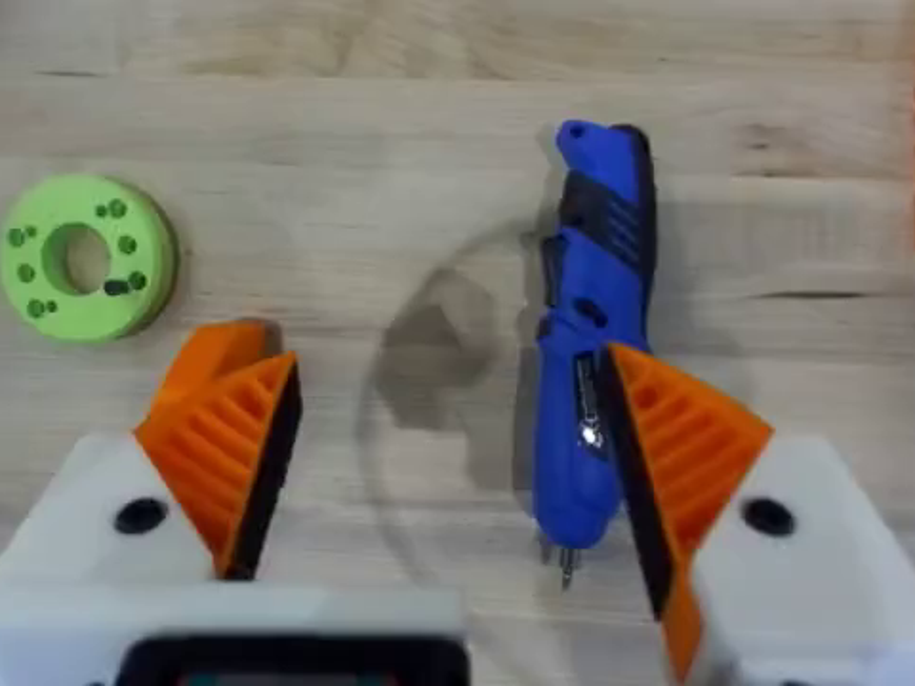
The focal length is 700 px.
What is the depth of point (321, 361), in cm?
37.7
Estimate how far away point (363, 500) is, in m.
0.38
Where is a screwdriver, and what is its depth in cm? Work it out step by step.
Pixel: (591, 324)
Edge pixels: (574, 567), (608, 126)
Size in pixels = √((608 − 574)² + (567 − 126)²) = 442 px
True size ≈ 22.1 cm
Distance = focal length × true size / size in pixels = 700 × 22.1 / 442 = 35.0 cm
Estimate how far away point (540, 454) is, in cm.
33.5
